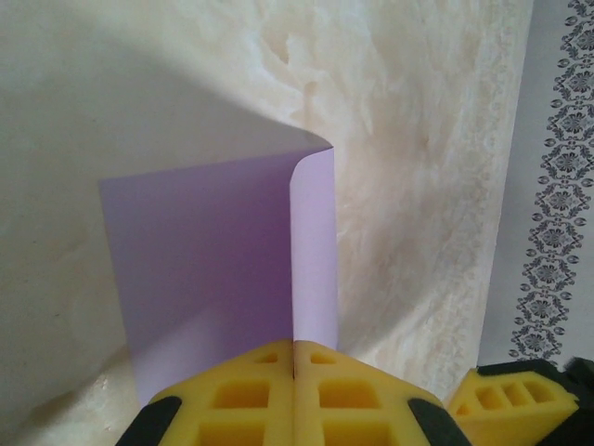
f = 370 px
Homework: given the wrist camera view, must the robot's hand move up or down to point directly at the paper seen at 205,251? up
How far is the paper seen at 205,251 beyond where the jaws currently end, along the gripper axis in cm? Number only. 2.4
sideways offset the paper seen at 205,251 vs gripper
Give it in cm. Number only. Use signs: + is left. 2.6
